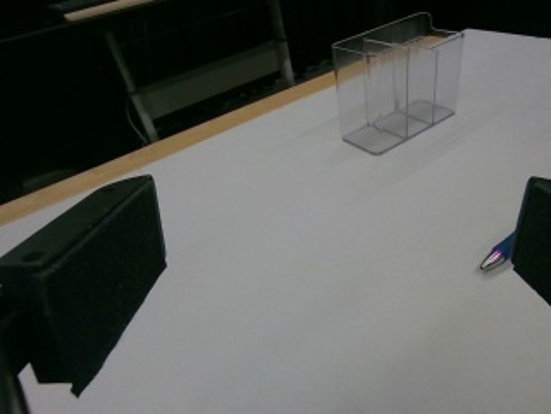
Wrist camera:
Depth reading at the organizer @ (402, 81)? approximately 34.0 centimetres
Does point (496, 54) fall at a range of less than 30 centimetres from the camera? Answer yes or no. no
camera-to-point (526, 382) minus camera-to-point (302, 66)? approximately -237.5 centimetres
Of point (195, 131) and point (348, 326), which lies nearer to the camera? point (348, 326)
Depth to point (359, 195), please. approximately 33.2 centimetres
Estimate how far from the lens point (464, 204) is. approximately 29.4 centimetres
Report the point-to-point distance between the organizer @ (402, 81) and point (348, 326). approximately 23.3 centimetres
